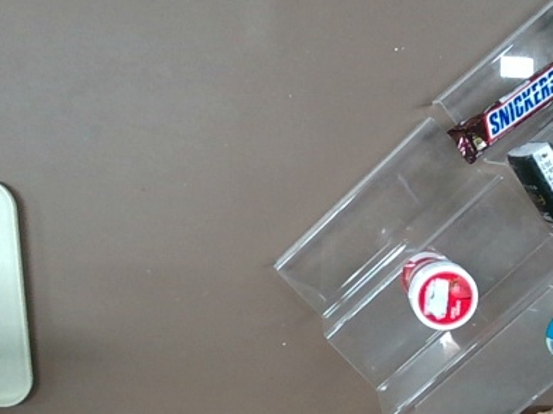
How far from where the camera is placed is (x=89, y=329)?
64.8 centimetres

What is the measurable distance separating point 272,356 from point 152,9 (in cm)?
39.1

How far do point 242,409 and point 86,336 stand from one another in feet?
0.64

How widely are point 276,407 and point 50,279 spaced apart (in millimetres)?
292

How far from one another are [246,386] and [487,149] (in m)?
0.37

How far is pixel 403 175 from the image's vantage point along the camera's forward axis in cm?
59.4

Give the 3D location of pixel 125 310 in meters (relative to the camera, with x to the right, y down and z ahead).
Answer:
(-0.169, 0.117, 0.642)

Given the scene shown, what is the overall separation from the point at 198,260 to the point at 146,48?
228 millimetres

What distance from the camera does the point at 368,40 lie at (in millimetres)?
590

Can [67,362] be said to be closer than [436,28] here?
No

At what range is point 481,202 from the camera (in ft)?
1.92

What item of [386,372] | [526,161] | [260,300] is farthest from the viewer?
[260,300]

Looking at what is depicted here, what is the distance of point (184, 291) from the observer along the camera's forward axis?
2.075 feet

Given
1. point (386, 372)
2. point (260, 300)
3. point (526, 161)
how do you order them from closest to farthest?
point (526, 161) → point (386, 372) → point (260, 300)

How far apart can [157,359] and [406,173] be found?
0.35 meters

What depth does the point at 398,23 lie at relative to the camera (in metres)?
0.59

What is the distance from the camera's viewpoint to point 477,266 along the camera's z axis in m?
0.59

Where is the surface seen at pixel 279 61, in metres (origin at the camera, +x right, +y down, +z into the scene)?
(0.004, -0.151, 0.601)

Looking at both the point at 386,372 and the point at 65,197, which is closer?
the point at 386,372

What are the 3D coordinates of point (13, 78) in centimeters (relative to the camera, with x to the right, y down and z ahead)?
(-27.3, -13.3, 63.3)

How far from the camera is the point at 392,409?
0.50m

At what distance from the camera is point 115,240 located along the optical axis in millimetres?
637

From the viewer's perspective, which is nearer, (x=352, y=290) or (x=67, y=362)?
(x=352, y=290)
